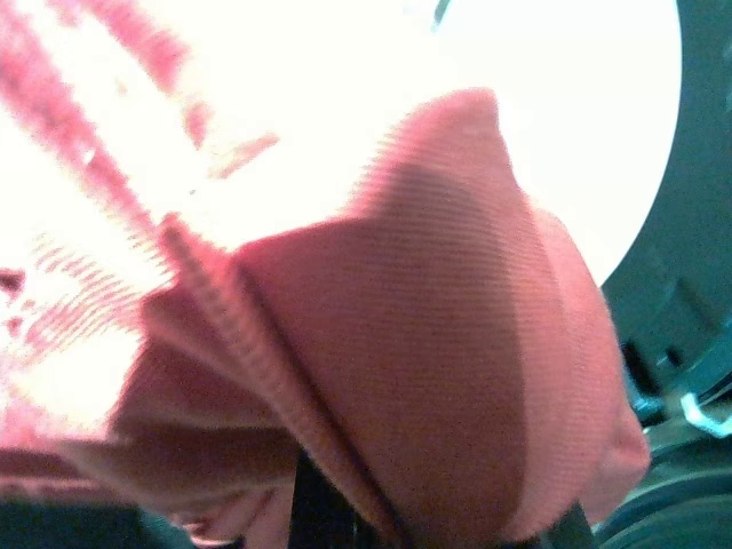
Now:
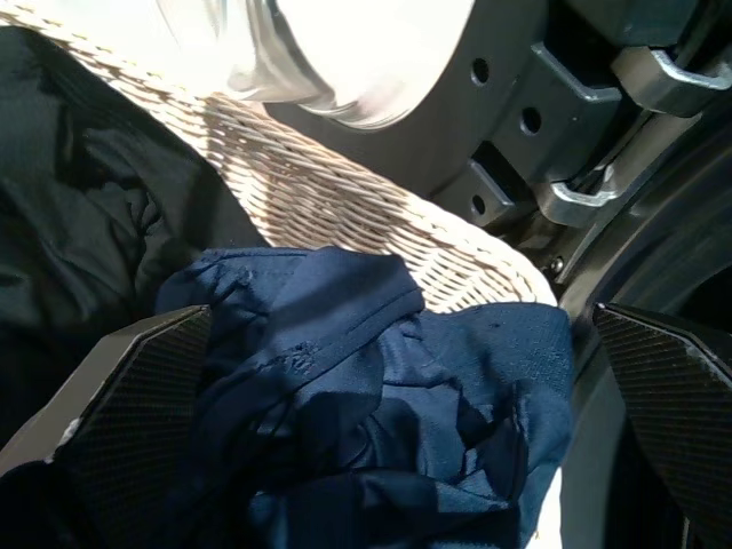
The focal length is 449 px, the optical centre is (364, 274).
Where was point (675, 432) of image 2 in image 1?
on the gripper
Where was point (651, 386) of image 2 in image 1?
on the gripper
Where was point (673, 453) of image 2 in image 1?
on the gripper
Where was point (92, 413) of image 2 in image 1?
on the gripper
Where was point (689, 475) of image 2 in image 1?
on the gripper
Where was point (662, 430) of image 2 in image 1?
on the gripper
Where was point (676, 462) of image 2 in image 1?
on the gripper
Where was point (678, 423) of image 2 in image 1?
on the gripper
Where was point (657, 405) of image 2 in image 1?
on the gripper
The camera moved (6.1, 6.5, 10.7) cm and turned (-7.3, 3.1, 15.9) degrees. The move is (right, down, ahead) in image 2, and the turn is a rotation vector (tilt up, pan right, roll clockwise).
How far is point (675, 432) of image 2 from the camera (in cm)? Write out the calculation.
In image 1: it moves with the camera, so can't triangulate
Depth: about 7.9 cm
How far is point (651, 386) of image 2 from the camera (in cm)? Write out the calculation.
In image 1: it moves with the camera, so can't triangulate
Depth: about 8.5 cm
